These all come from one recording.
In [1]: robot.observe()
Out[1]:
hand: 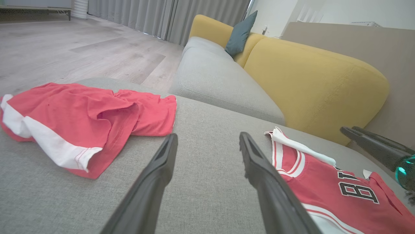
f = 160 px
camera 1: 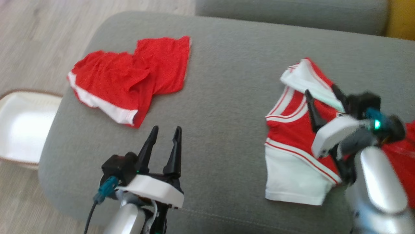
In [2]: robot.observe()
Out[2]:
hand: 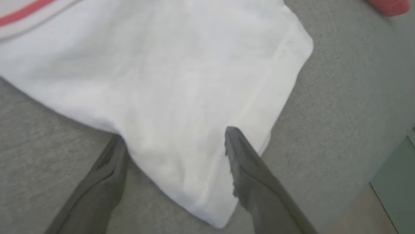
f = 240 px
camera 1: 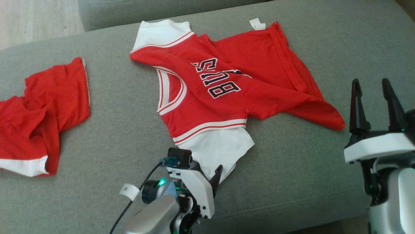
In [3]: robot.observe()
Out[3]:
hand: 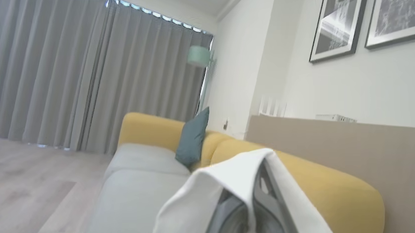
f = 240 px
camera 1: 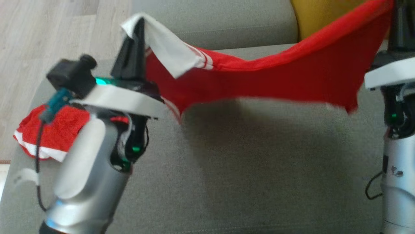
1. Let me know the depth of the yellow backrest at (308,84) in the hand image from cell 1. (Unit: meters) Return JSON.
{"estimate_m": 0.735}
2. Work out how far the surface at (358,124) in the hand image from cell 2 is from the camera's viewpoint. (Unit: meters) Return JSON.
{"estimate_m": 0.210}
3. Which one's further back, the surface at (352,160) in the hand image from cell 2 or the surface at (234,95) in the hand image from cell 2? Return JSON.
{"estimate": "surface at (352,160) in the hand image from cell 2"}
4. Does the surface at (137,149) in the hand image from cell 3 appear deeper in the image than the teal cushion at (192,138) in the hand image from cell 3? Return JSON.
{"estimate": true}
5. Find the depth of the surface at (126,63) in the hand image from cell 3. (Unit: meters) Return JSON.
{"estimate_m": 3.645}
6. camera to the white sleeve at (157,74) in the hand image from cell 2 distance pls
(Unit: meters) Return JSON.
{"estimate_m": 0.110}
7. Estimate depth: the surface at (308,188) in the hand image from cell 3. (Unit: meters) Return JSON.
{"estimate_m": 0.710}
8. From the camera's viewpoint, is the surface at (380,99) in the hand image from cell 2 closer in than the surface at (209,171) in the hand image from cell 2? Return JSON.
{"estimate": false}
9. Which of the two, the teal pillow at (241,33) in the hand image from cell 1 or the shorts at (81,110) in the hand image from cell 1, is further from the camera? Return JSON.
{"estimate": "teal pillow"}
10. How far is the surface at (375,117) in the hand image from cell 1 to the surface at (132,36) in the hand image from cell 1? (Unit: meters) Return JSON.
{"estimate_m": 3.023}
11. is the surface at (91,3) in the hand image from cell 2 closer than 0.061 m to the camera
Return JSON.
{"estimate": false}
